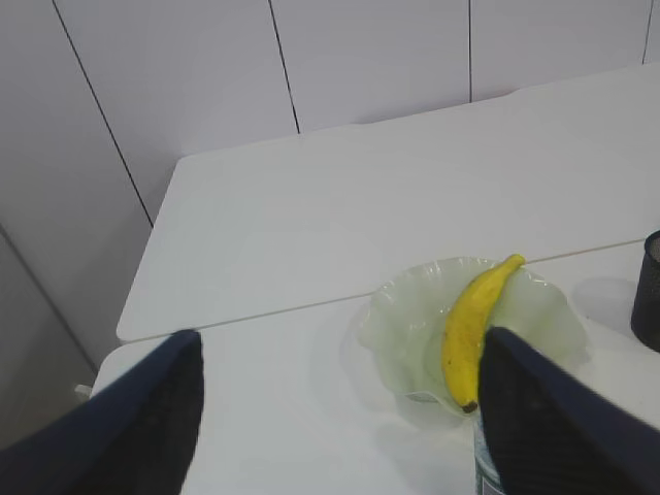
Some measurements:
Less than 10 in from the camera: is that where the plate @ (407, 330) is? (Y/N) N
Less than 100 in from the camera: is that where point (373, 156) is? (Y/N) Y
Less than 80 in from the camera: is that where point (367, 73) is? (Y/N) Y
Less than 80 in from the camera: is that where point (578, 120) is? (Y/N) Y
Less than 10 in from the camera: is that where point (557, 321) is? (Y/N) N
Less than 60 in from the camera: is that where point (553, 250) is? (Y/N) Y
